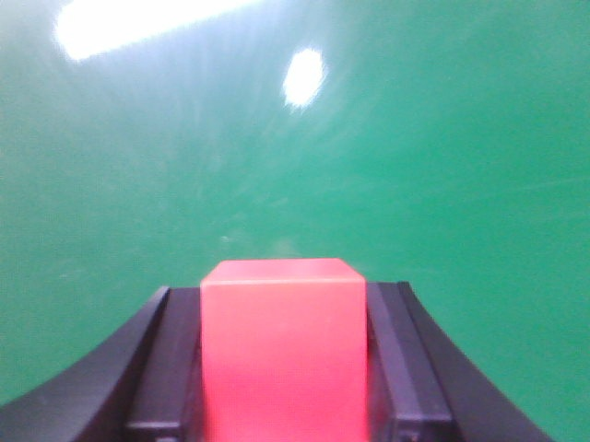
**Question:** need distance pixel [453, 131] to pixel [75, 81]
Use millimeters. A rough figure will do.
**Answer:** approximately 214 mm

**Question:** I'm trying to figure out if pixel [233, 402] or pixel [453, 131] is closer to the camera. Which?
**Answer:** pixel [233, 402]

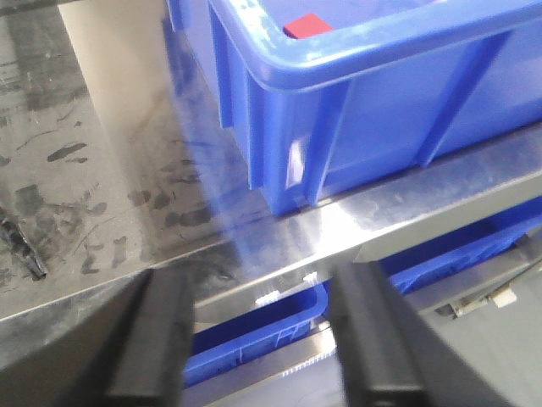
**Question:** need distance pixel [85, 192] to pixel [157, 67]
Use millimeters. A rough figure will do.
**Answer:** approximately 149 mm

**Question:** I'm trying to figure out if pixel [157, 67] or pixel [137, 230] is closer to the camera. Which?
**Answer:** pixel [137, 230]

